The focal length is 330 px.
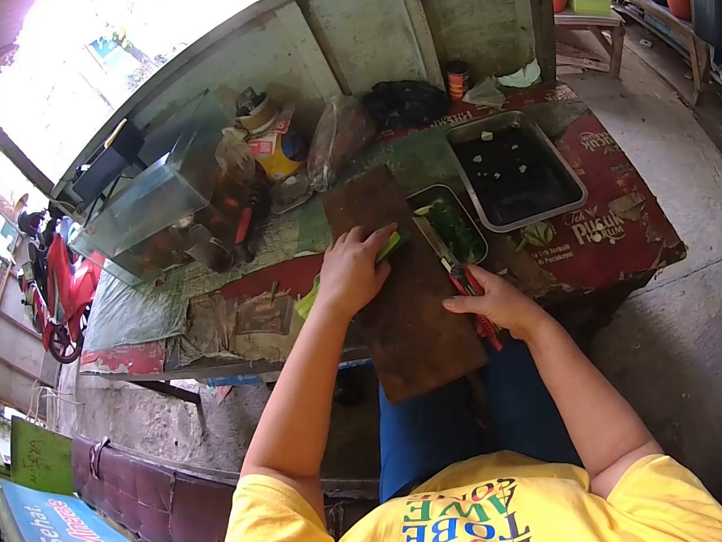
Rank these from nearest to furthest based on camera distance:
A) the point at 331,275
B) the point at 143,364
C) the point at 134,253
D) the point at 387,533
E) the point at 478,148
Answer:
the point at 387,533, the point at 331,275, the point at 478,148, the point at 143,364, the point at 134,253

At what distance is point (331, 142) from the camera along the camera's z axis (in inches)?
28.48

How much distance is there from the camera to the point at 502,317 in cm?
40.3

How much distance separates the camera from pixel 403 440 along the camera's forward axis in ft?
1.76

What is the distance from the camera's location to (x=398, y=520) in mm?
253

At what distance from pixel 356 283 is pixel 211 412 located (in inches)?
55.62

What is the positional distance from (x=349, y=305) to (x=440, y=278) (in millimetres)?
147

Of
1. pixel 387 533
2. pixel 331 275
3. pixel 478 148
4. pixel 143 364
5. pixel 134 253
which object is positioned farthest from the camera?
pixel 134 253

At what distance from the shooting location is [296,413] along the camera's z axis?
0.36 meters

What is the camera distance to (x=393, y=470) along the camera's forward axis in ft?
1.66

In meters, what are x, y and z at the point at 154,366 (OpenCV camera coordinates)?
(-0.569, 0.259, 0.744)

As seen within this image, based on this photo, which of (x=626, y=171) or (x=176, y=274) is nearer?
(x=626, y=171)

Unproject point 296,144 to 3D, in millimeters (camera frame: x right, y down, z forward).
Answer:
(-178, -332, 822)

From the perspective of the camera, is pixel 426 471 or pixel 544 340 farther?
pixel 426 471

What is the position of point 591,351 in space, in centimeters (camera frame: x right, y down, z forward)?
(75.4, 27.8, 88.0)

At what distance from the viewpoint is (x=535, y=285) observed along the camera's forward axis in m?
0.48

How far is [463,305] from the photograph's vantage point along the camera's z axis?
1.419ft

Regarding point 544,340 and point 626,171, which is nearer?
point 544,340

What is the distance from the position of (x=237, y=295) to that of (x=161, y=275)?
36.7cm

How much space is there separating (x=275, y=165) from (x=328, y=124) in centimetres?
18.3

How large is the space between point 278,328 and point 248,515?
16.54 inches

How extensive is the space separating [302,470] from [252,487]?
74 millimetres

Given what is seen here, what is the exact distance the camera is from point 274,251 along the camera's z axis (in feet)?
2.45
